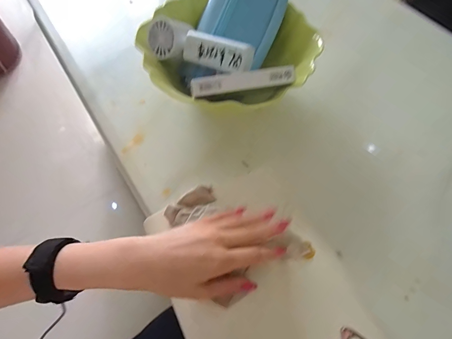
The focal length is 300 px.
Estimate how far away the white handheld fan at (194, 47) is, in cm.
41.0
